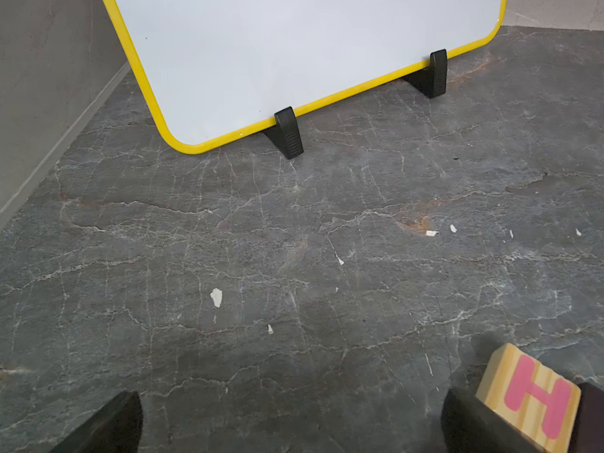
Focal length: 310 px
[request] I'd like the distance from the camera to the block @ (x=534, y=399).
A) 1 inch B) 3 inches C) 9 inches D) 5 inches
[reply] D
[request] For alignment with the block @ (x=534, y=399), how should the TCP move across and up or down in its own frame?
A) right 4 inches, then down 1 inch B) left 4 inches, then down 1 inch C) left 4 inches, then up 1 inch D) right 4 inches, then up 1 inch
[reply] A
